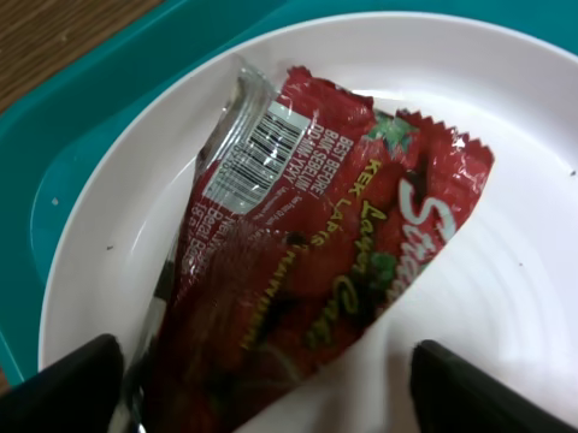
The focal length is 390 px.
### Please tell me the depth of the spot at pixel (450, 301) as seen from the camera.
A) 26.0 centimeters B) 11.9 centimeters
B

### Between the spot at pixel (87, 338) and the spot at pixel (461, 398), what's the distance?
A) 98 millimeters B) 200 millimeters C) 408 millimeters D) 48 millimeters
A

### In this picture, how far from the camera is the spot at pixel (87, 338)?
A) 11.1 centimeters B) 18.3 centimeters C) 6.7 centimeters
A

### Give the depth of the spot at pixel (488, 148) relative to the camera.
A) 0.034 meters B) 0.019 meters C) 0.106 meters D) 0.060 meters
C

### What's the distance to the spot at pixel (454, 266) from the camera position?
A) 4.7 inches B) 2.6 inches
A

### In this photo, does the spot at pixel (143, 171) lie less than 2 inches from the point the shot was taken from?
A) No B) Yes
A

